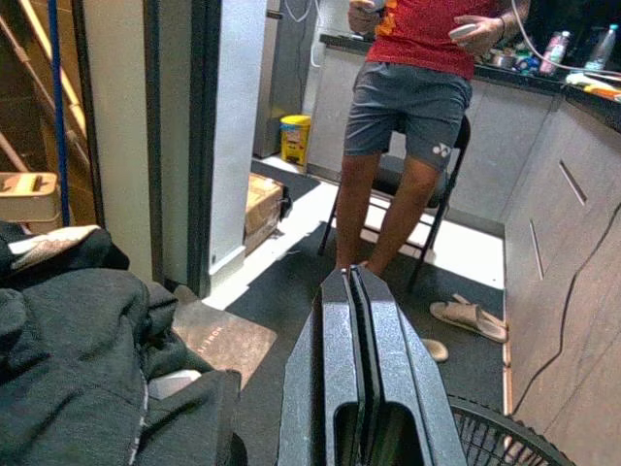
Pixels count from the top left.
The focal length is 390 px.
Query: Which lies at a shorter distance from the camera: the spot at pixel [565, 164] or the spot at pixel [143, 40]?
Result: spot at pixel [143, 40]
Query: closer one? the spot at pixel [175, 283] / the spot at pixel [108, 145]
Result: spot at pixel [108, 145]
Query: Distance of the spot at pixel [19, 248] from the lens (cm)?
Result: 29.3
